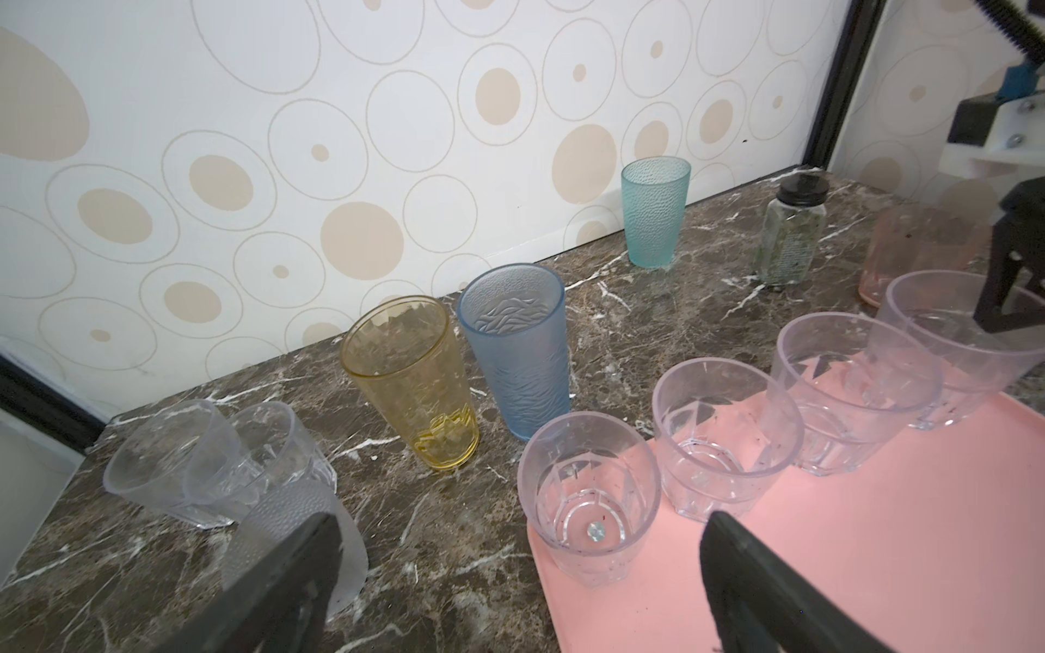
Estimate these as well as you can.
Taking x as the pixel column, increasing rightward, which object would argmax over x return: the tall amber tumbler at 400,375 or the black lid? the black lid
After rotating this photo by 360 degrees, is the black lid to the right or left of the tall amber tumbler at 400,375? right
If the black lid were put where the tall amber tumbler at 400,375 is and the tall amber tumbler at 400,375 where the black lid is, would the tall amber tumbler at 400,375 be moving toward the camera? no
